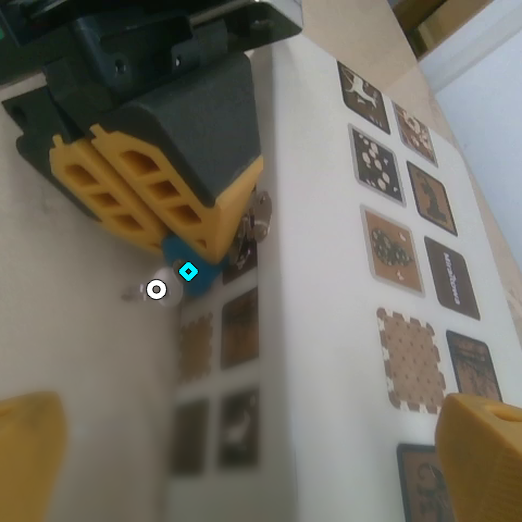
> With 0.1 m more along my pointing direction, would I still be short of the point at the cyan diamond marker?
No.
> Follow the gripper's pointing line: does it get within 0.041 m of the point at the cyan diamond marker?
Yes.
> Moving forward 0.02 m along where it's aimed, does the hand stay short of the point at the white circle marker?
Yes.
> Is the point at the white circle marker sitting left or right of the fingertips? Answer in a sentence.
Aligning the TCP with the point at the white circle marker requires a shift to the left.
